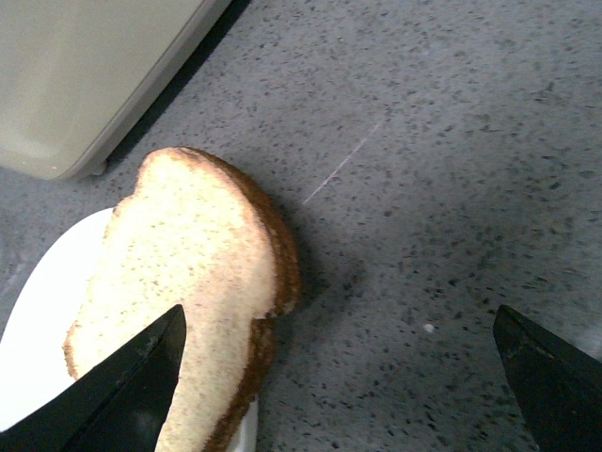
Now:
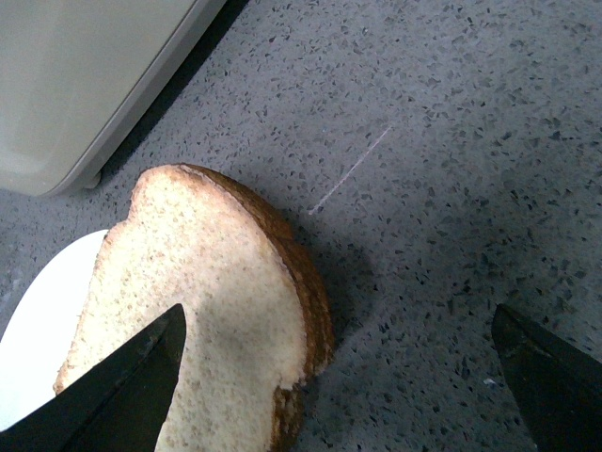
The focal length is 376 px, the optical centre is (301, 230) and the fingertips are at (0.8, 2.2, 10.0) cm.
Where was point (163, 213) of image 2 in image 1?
[165, 188]
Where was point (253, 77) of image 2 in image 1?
[245, 78]
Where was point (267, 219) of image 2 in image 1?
[250, 190]
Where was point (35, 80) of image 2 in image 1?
[49, 76]
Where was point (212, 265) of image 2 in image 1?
[204, 228]
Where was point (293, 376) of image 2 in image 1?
[265, 308]
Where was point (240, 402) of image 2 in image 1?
[223, 335]
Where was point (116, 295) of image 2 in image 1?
[121, 260]
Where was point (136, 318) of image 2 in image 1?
[139, 278]
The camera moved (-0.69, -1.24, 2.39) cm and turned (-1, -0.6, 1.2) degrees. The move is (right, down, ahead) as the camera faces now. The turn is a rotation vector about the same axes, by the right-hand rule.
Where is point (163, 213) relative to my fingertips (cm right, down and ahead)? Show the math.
Same point in image 1: (165, 188)
Lens distortion: small
With the camera's turn undone = (165, 188) rotated by (1, 0.6, -1.2) degrees = (168, 184)
Shift in y = 184 - 213 = -29 px
Pixels from centre = 184 - 230 = -46 px
Depth = (focal length * move down - pixels from centre * move ahead) / shift = (376 * (-1.24) - (-46) * 2.39) / (-29) = (-466.24 - (-109.94)) / (-29) = -356.3 / (-29) = 12.3 cm
Right of the camera = (x - centre x) * depth / focal length = (163 - 301) * 12.3 / 376 = -4.5 cm
Down from the camera = (y - centre y) * depth / focal length = (213 - 230) * 12.3 / 376 = -0.6 cm
From the fingertips = (right, down, depth) - fingertips = (-4.5, -0.6, 12.3) - (0.8, 2.2, 10.0) = (-5.3, -2.8, 2.3) cm
Would the fingertips close on that exact spot? no
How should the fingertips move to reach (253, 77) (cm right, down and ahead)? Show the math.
Same point in image 1: (245, 78)
Lens distortion: small
With the camera's turn undone = (245, 78) rotated by (1, 0.6, -1.2) degrees = (245, 72)
Shift in x = 245 - 253 = -8 px, too small to triangulate
Depth by eye ≈ 16.8 cm
Right of the camera = (x - centre x) * depth / focal length = (253 - 301) * 16.8 / 376 = -2.1 cm
Down from the camera = (y - centre y) * depth / focal length = (77 - 230) * 16.8 / 376 = -6.8 cm
From the fingertips = (right, down, depth) - fingertips = (-2.1, -6.8, 16.8) - (0.8, 2.2, 10.0) = (-2.9, -9.0, 6.8) cm
Would the fingertips close on that exact spot? no
